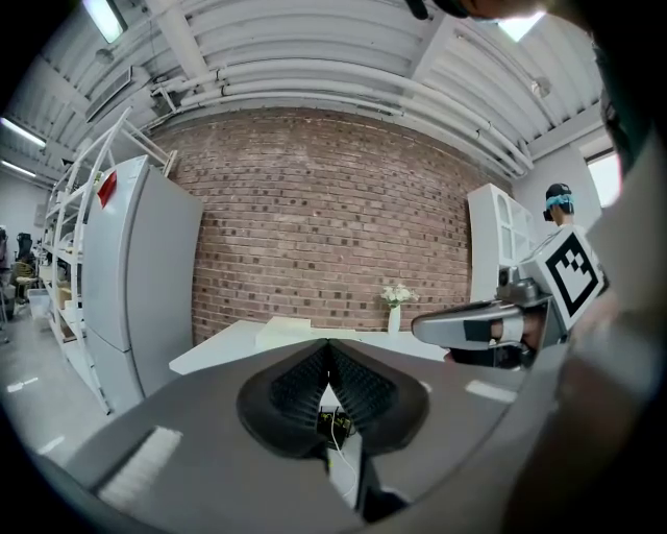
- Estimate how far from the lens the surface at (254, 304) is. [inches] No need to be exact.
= 38
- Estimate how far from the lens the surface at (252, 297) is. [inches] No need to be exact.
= 38
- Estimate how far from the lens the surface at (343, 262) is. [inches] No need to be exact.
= 41
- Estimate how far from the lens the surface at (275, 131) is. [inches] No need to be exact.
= 41
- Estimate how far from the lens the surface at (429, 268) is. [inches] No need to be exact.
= 43
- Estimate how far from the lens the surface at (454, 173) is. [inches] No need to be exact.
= 47
